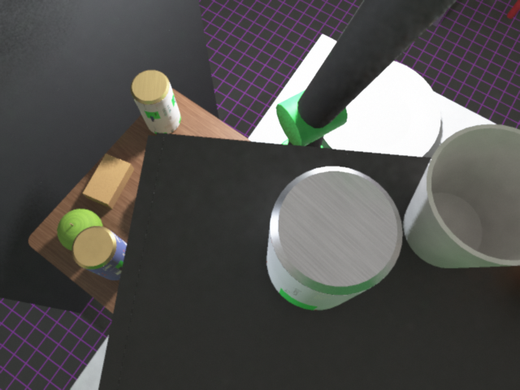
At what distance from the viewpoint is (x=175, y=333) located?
13.23 inches

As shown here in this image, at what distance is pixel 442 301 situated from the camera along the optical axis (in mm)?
344

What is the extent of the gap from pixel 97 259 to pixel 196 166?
357 millimetres

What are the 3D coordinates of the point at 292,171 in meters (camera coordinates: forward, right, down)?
(0.378, 0.027, -0.019)

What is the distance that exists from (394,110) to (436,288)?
0.593 m

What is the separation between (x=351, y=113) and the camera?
875 mm

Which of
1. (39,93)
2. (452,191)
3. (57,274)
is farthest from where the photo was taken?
(57,274)

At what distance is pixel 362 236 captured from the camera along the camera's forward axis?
0.812 feet

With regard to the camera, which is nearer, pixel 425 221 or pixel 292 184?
pixel 292 184

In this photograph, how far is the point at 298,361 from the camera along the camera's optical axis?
330 millimetres

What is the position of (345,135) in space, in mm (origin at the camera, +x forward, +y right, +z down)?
(858, 163, -113)

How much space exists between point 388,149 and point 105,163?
522 millimetres

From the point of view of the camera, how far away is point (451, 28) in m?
1.876

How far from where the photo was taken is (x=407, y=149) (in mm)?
842

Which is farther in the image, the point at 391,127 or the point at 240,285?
the point at 391,127

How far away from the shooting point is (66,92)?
864 millimetres

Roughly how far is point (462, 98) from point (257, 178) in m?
1.645

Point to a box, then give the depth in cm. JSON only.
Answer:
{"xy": [108, 180], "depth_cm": 80.2}
